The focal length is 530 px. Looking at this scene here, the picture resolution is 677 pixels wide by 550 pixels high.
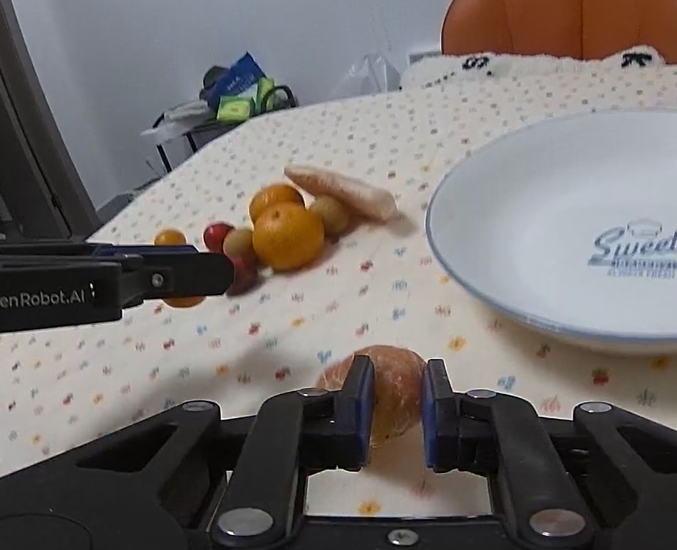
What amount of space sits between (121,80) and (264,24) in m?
0.913

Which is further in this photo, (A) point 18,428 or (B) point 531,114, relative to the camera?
(B) point 531,114

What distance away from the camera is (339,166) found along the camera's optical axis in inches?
17.62

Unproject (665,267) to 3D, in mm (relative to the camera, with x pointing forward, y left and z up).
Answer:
(214, -152, 2)

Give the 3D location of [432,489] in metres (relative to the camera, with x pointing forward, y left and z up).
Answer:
(0.173, -0.031, -0.075)

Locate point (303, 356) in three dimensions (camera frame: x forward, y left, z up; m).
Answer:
(0.256, 0.017, -0.040)

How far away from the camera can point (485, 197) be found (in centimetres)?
27.9

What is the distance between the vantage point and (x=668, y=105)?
365mm

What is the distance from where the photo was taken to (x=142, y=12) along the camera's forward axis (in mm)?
2085

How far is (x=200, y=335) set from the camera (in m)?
0.299

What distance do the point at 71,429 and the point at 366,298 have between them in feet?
0.592

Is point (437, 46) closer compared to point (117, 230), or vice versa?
point (117, 230)

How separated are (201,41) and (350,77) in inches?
32.88

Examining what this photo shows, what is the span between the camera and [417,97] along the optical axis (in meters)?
0.563

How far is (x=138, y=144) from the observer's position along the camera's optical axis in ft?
8.437

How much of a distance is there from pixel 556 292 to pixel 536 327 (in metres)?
0.066

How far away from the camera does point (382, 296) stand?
0.904 ft

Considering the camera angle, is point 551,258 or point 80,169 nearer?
point 551,258

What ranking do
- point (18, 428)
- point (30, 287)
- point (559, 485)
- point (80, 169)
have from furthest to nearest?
point (80, 169), point (18, 428), point (30, 287), point (559, 485)

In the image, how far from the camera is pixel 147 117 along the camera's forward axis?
7.995 ft

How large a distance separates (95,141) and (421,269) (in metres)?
2.893

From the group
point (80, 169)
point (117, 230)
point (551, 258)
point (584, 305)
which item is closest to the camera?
point (584, 305)

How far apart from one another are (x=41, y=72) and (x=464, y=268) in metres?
2.897
